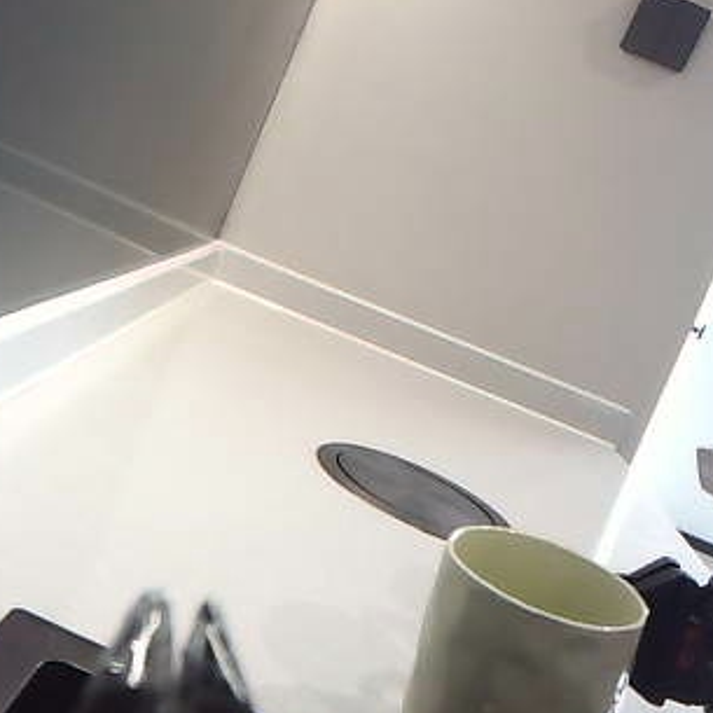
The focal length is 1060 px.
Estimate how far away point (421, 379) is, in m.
1.31
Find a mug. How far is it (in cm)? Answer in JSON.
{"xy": [522, 655], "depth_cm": 44.0}
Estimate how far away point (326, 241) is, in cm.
141.1
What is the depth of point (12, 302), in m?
0.72
